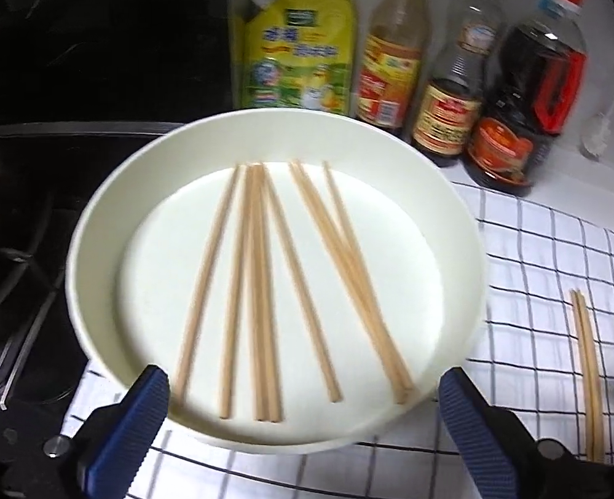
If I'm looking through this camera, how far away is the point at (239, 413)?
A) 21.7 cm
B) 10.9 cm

A

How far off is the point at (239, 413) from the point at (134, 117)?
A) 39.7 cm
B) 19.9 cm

A

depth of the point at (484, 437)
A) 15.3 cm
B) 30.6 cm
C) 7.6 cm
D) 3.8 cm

C

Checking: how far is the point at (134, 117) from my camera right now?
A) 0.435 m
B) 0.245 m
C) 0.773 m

A

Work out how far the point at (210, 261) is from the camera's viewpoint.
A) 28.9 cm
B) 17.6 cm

A

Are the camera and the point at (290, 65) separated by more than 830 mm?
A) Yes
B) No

B

